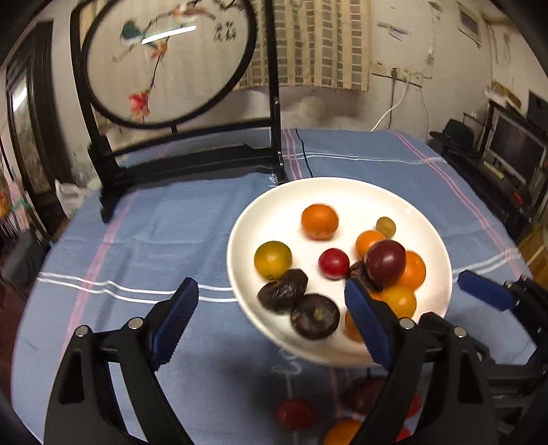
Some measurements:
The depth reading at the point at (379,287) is seventeen centimetres.
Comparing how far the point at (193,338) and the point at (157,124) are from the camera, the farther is the point at (157,124).
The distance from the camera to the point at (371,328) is eight centimetres.
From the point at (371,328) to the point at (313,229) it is sixteen centimetres.
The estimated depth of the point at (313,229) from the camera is twenty-three centimetres.
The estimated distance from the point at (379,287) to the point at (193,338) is eighteen centimetres.
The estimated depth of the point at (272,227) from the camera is twenty-six centimetres.
